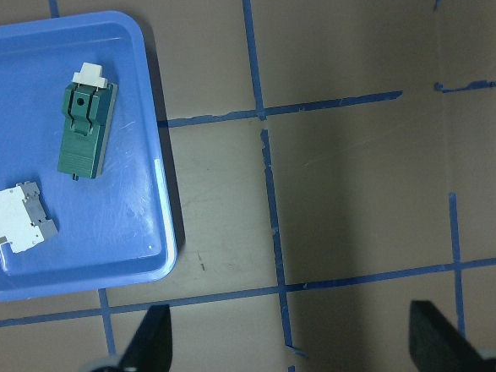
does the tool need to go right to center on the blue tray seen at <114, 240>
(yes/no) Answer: no
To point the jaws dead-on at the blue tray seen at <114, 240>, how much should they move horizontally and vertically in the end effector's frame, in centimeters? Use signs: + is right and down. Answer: -20.1, 7.3
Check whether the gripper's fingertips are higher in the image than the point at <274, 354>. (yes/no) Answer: yes
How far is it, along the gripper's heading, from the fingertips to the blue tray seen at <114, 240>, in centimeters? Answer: 35.1
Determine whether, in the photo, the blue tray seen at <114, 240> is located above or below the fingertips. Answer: above
